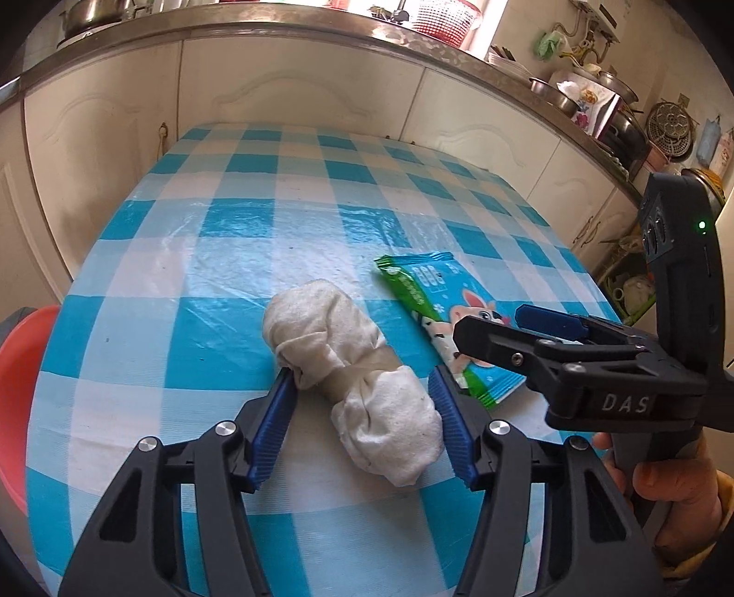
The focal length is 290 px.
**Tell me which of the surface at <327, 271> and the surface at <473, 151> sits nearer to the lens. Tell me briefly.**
The surface at <327, 271> is the nearer one.

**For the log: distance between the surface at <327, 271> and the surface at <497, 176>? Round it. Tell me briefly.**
Approximately 52 centimetres.

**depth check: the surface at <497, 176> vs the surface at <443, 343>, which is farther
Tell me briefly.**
Farther: the surface at <497, 176>

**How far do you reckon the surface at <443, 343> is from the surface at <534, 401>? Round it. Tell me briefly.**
That's roughly 8 centimetres.

